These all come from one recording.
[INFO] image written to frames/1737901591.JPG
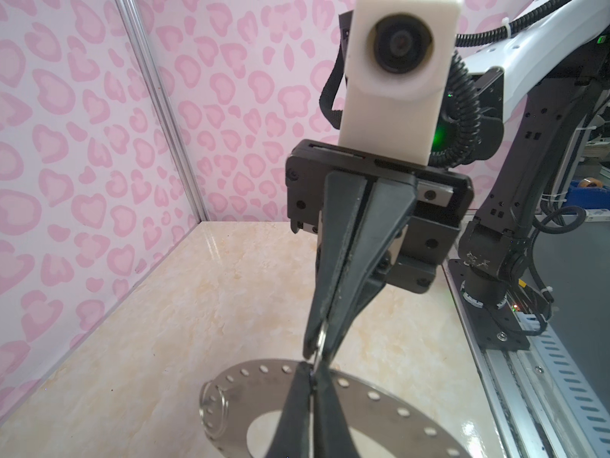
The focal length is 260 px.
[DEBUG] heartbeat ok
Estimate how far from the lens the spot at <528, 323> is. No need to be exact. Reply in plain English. Seen from the camera, the spot at <528, 323> lies at a depth of 42 cm.
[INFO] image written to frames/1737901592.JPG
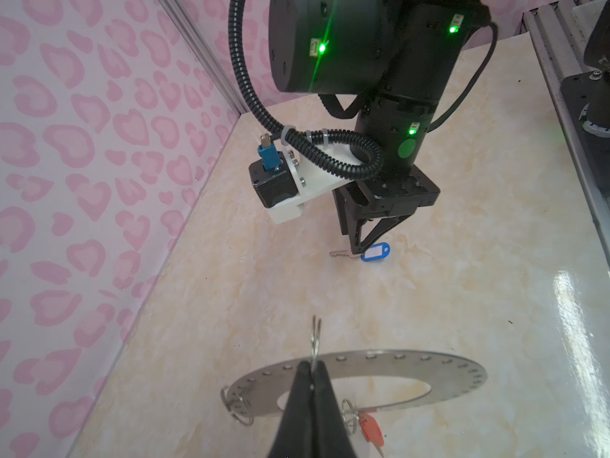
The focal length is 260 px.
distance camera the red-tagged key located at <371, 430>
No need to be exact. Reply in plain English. The red-tagged key located at <371, 430> has a depth from the camera of 28 cm.
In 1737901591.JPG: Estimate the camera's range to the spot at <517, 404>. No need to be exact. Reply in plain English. In camera coordinates, the spot at <517, 404> has a depth of 33 cm.
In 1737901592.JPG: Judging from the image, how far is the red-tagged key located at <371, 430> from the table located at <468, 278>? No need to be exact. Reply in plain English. The distance from the red-tagged key located at <371, 430> to the table located at <468, 278> is 20 cm.
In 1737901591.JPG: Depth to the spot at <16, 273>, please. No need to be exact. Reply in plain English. The spot at <16, 273> has a depth from the camera of 45 cm.
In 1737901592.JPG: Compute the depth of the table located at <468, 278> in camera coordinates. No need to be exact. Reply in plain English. Along the camera's viewing axis, the table located at <468, 278> is 31 cm out.
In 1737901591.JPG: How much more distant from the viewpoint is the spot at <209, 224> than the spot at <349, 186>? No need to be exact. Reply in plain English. With the spot at <349, 186> set to zero depth, the spot at <209, 224> sits at 72 cm.
